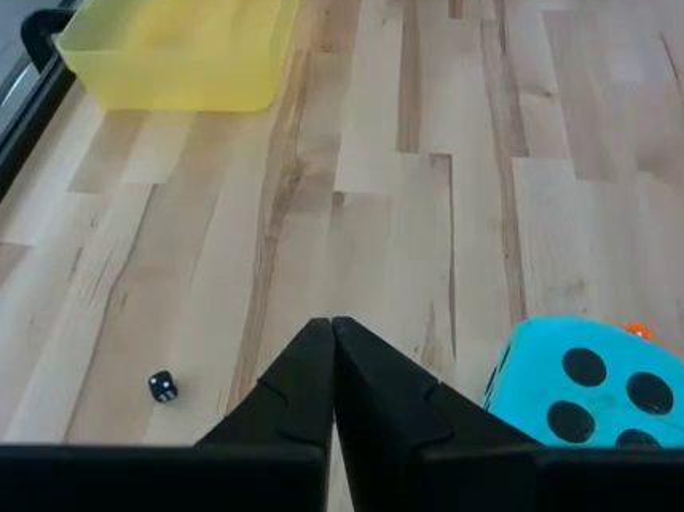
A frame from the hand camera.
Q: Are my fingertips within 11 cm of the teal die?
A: No.
